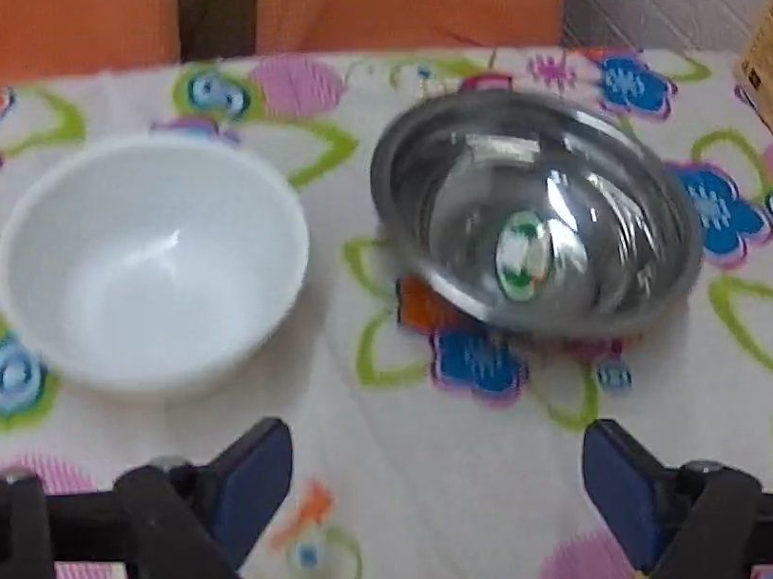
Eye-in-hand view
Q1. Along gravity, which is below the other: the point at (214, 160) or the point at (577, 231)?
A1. point at (577, 231)

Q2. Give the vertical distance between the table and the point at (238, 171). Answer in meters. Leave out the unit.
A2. 0.043

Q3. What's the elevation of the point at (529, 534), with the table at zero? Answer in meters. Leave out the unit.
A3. 0.000

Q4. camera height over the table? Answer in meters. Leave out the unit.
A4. 0.238

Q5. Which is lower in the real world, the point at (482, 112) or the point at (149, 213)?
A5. point at (149, 213)

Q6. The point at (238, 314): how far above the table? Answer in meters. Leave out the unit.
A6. 0.000

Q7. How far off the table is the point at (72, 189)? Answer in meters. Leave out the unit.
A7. 0.041

